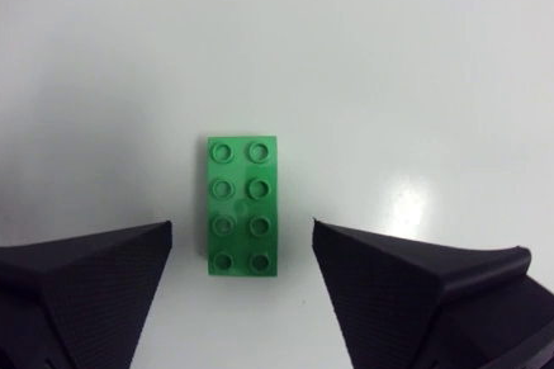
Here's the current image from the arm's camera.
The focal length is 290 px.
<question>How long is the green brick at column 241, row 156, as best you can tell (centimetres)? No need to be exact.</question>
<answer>6 cm.</answer>
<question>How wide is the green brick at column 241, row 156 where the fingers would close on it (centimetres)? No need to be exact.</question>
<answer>3 cm.</answer>
